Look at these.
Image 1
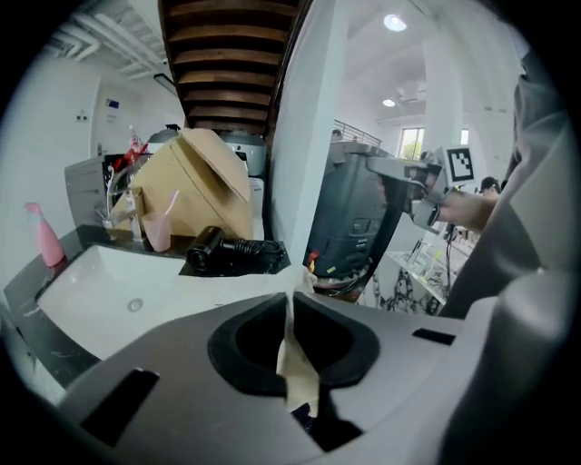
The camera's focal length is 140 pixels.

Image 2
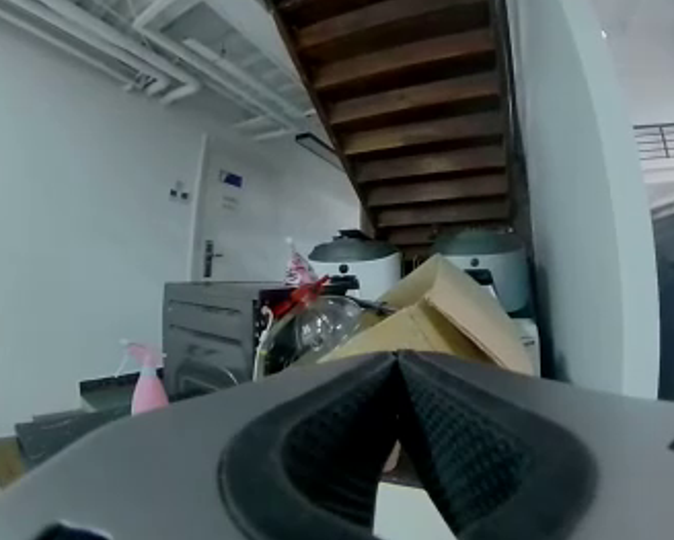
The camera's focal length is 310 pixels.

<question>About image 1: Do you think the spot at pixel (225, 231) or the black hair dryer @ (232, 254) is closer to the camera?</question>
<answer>the black hair dryer @ (232, 254)</answer>
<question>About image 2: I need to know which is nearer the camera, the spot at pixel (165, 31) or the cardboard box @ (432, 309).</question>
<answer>the cardboard box @ (432, 309)</answer>
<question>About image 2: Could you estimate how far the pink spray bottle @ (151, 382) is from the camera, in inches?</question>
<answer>approximately 23.1 inches</answer>
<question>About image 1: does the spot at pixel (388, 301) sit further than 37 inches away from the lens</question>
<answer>nope</answer>
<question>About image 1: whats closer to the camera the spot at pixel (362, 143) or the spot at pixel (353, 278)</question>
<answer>the spot at pixel (362, 143)</answer>
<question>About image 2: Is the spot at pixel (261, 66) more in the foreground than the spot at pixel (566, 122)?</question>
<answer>nope</answer>
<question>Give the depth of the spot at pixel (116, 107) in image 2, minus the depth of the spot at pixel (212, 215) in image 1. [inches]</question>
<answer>59.5 inches</answer>
